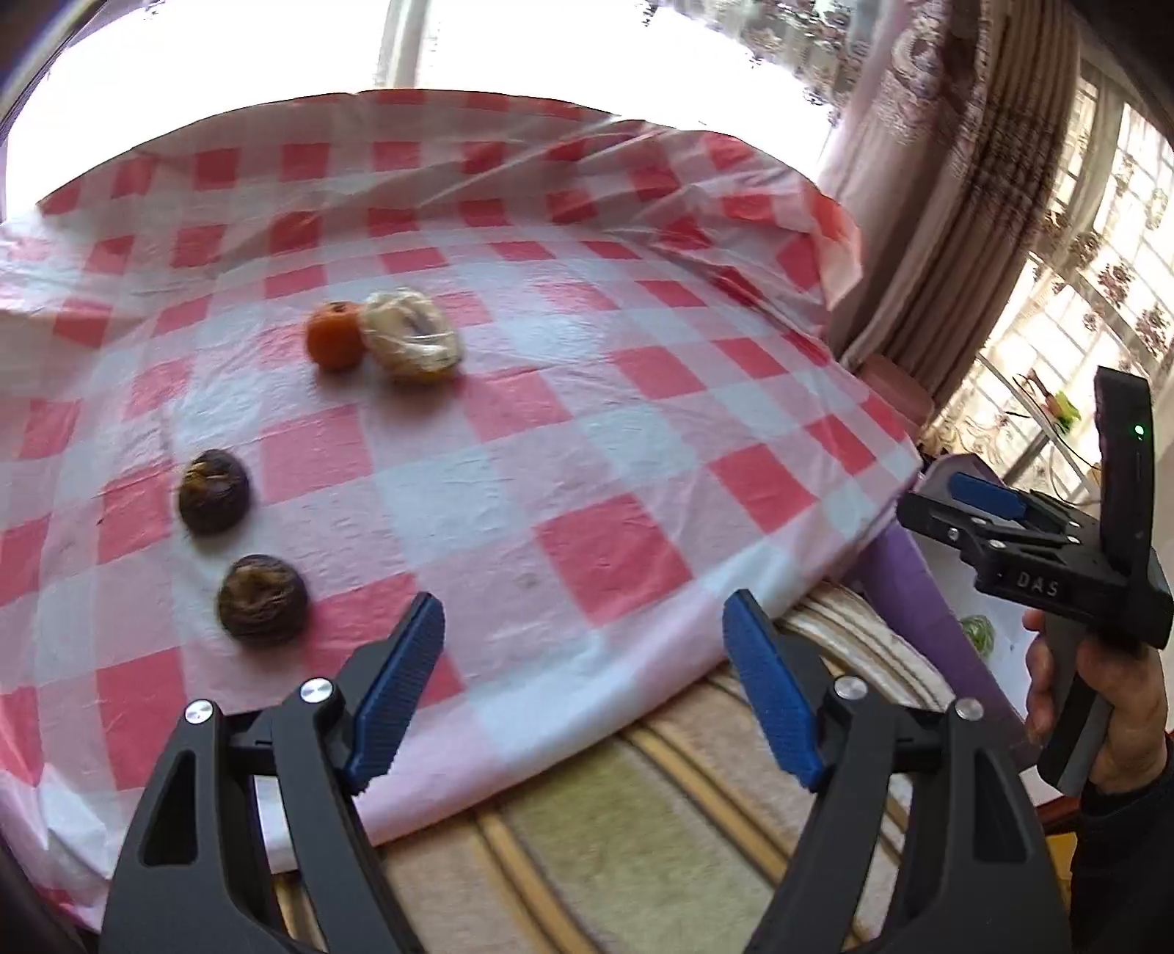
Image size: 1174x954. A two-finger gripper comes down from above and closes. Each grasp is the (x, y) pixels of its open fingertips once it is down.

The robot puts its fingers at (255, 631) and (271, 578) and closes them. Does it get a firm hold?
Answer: No

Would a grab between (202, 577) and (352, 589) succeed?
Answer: Yes

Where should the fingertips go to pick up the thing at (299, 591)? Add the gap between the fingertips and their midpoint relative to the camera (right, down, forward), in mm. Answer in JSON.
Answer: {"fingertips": [[214, 656], [318, 558]], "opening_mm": 63, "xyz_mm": [-124, 48, 139]}

